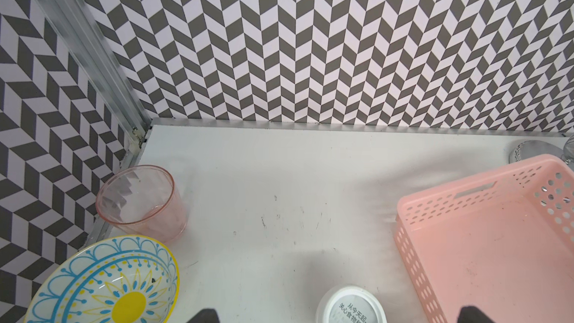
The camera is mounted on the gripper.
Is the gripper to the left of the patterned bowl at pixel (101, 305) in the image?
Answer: no
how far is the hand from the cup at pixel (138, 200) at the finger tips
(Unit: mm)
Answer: 329 mm
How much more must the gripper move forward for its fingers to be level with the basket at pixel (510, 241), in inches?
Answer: 9.6 in
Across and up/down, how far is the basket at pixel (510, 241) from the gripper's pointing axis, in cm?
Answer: 30.4 cm right, 18.8 cm down
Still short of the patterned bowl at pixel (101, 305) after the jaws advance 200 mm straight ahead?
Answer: no
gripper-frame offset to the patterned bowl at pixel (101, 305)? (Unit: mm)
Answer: 237 mm left, 156 mm down, 114 mm forward
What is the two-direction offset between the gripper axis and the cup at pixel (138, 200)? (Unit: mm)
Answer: 237 mm left, 92 mm down
